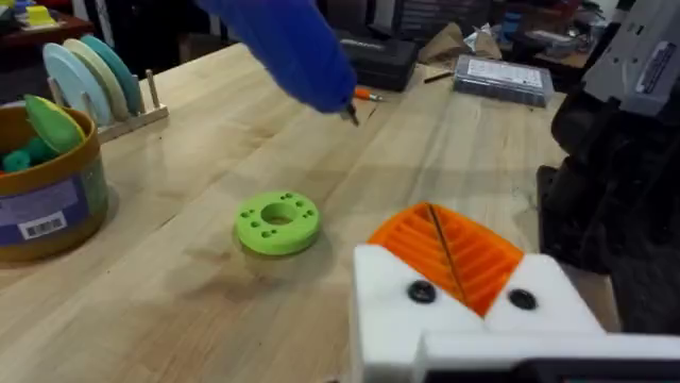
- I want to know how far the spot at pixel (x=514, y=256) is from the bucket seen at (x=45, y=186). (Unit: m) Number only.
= 0.360
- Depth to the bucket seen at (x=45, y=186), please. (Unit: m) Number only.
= 0.323
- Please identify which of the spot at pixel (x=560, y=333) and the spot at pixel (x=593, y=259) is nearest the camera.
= spot at pixel (x=560, y=333)
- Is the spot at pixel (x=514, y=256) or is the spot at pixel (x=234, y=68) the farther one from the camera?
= spot at pixel (x=234, y=68)
